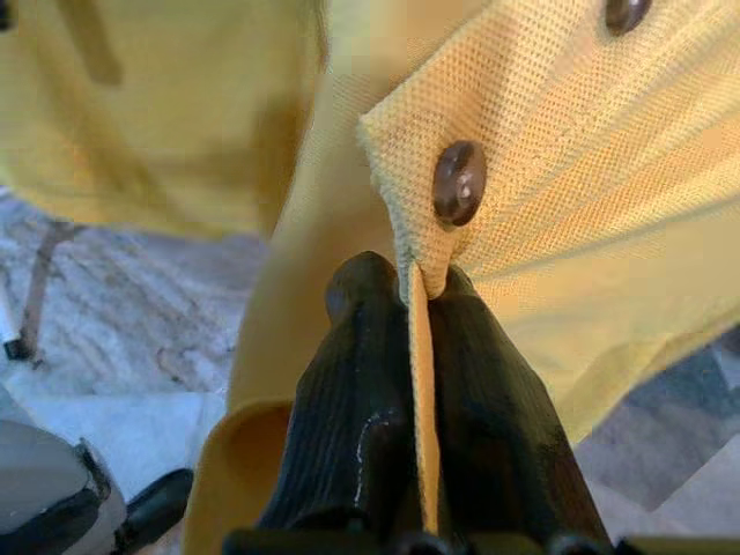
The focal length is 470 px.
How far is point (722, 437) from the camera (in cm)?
93.3
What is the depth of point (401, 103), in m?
0.06
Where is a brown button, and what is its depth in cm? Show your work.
Pixel: (459, 184)
Endpoints: (456, 226), (462, 142)
Size in the image = √((462 − 456)² + (226 − 142)²) = 84 px
True size ≈ 1.2 cm
Distance = focal length × true size / size in the image = 470 × 1.2 / 84 = 6.7 cm
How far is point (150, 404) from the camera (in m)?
0.79
